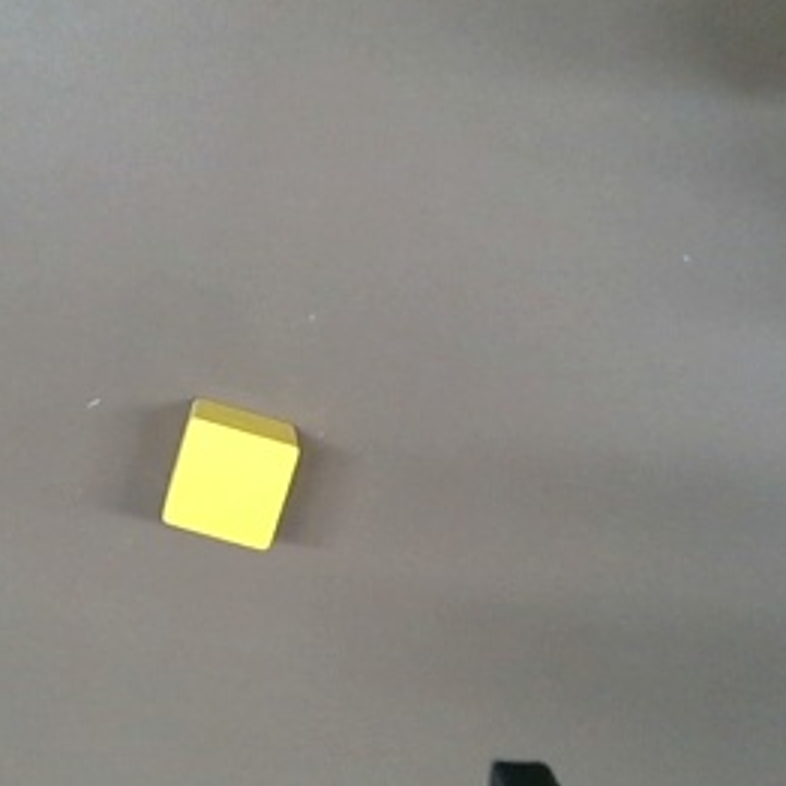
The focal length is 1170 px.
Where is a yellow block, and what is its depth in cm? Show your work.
Pixel: (238, 454)
Endpoints: (179, 459), (286, 490)
Size in the image = √((286 - 179)² + (490 - 459)²) = 111 px
Real size ≈ 4.9 cm
Depth = focal length × real size / size in the image = 1170 × 4.9 / 111 = 51.6 cm
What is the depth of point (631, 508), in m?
0.556
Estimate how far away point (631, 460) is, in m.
0.552
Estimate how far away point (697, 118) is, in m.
0.525
